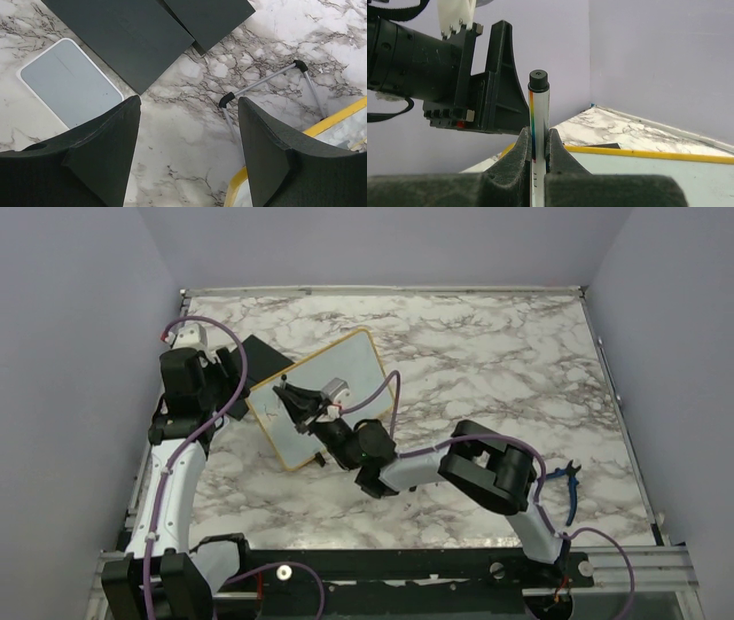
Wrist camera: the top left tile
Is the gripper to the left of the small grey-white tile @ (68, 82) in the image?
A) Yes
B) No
B
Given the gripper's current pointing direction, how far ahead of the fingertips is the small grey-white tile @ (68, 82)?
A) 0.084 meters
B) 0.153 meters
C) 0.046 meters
A
